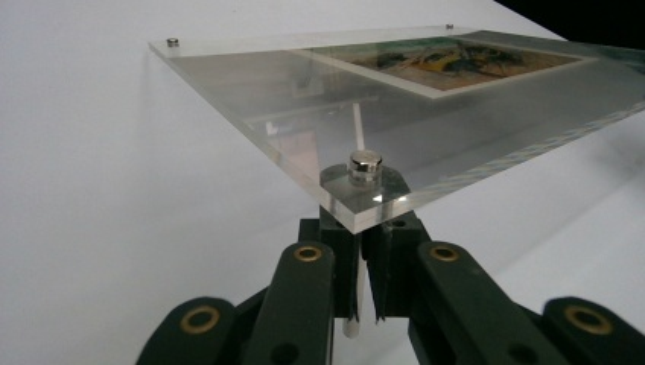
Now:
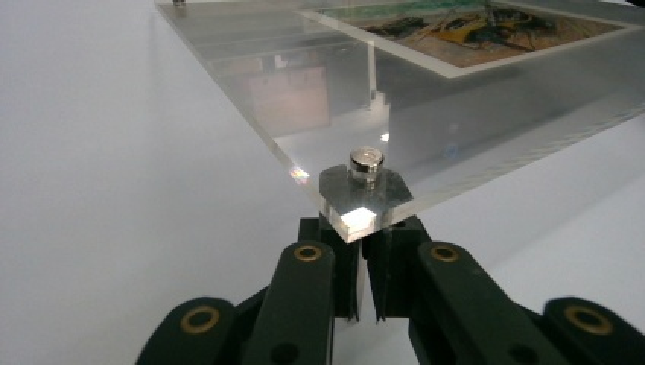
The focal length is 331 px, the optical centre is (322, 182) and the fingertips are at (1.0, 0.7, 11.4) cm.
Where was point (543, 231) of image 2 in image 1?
[508, 258]
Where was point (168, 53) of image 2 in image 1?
[160, 89]
